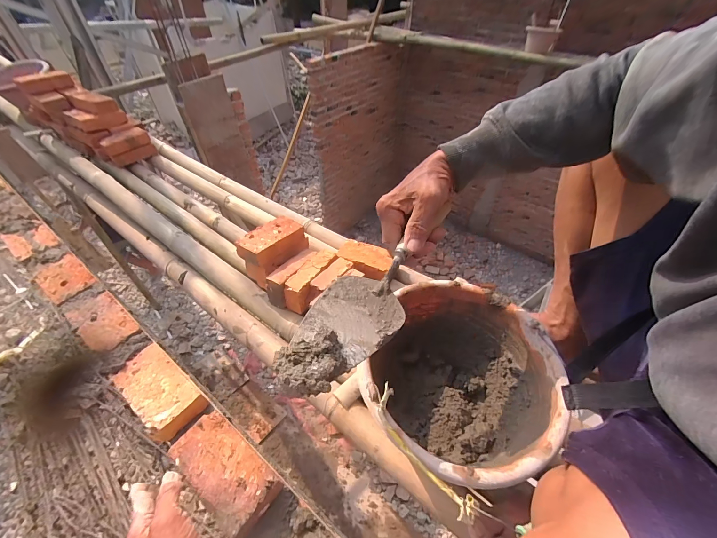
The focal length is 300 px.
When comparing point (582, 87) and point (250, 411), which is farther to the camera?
point (250, 411)

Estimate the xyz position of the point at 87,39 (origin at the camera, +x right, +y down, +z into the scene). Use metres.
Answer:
(-1.559, -1.321, 1.743)

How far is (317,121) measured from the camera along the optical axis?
8.207 ft

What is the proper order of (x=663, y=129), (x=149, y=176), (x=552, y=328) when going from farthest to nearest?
(x=149, y=176)
(x=552, y=328)
(x=663, y=129)

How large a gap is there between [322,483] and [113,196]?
204.2cm

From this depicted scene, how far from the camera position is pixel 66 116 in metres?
1.051

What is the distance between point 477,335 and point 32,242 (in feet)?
3.225

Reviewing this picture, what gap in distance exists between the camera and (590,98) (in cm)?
31.3

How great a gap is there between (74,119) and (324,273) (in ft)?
3.602

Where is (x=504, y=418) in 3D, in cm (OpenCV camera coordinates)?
(22.2, 22.8, 46.2)

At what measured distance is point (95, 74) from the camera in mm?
1872

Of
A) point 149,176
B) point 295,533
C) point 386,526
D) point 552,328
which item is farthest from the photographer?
point 386,526

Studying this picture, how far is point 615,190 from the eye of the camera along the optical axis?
1.341 ft

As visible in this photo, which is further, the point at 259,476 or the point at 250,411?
the point at 250,411

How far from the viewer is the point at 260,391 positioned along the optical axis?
2467 millimetres

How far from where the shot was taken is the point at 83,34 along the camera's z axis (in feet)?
5.579

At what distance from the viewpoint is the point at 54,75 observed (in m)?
1.074

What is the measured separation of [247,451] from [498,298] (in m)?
0.435

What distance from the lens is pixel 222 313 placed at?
719mm

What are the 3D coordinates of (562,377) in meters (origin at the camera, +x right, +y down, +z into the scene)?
(0.258, 0.137, 0.383)

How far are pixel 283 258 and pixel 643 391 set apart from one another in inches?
25.74

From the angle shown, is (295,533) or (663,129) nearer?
(663,129)

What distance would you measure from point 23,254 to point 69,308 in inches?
9.63
